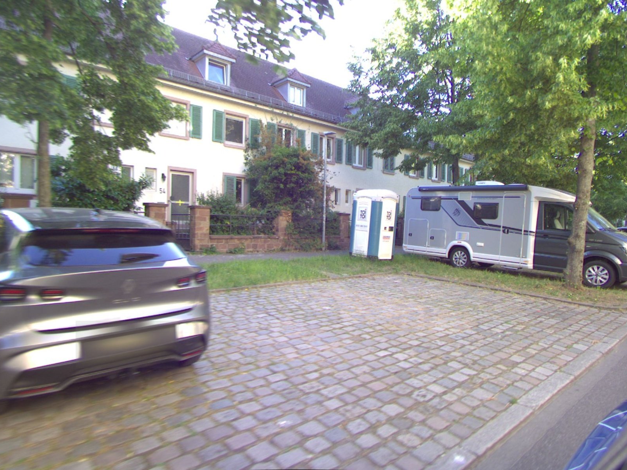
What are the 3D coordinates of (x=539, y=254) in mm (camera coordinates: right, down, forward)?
(6260, 530, 11063)

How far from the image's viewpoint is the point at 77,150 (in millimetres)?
8156

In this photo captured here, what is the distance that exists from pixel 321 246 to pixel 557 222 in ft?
26.3

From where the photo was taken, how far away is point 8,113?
4.72m

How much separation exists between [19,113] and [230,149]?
42.6ft

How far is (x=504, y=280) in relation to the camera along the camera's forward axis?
32.1ft

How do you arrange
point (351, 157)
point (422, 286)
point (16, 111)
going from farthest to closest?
point (351, 157) > point (422, 286) > point (16, 111)

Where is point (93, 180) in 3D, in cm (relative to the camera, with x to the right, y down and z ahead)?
(-509, -121, 878)

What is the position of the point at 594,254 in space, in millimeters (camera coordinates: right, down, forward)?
(7255, 487, 10354)

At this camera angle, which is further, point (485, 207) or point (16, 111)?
point (485, 207)

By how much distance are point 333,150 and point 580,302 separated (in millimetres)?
12704

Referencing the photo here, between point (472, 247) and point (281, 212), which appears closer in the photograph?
point (472, 247)

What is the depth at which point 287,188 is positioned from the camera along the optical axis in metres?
15.3

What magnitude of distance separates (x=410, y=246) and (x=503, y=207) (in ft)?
11.1

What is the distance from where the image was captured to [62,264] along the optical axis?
8.54 feet

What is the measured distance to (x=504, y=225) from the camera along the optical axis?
11690 millimetres

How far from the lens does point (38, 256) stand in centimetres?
261

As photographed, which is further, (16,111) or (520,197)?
(520,197)

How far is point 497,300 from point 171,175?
13.1 metres

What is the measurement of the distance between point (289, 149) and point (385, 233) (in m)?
4.85

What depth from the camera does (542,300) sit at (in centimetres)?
794

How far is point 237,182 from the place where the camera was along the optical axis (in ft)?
66.5

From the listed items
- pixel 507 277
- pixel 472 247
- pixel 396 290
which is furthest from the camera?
pixel 472 247
